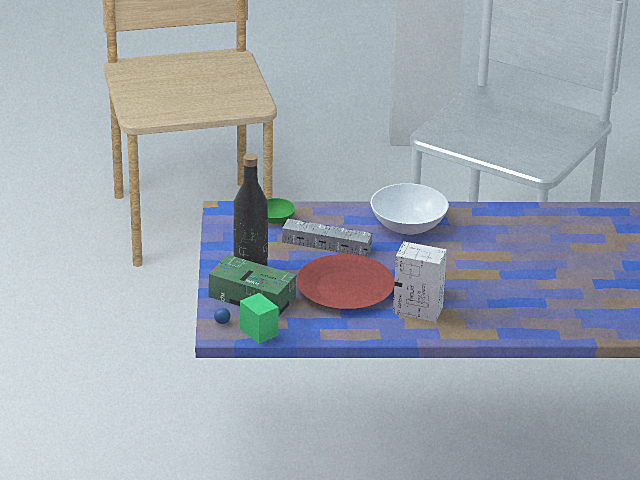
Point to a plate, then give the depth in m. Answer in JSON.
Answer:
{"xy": [345, 281], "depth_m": 4.054}

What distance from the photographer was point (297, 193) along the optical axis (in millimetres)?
5546

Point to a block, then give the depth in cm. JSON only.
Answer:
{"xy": [259, 318], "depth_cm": 381.9}

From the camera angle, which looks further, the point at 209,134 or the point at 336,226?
the point at 209,134

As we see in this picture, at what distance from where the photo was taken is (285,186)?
5.579 m

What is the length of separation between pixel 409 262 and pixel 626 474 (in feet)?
3.160

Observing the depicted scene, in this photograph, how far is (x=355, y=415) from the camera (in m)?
4.628

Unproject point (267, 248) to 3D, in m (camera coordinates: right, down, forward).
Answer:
(-0.117, 0.019, 4.042)

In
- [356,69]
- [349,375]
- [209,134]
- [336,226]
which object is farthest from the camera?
[356,69]

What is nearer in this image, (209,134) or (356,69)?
(209,134)

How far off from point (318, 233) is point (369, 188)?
1441 mm

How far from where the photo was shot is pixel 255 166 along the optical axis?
3.925m

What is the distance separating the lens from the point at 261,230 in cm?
398.9

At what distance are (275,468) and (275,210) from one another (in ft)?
2.123

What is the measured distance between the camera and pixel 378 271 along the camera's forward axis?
4071 millimetres

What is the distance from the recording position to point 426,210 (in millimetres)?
4295

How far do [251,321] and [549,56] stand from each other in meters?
1.567

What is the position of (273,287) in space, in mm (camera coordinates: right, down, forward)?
(-101, 103, 3924)

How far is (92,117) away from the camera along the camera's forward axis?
5925 millimetres
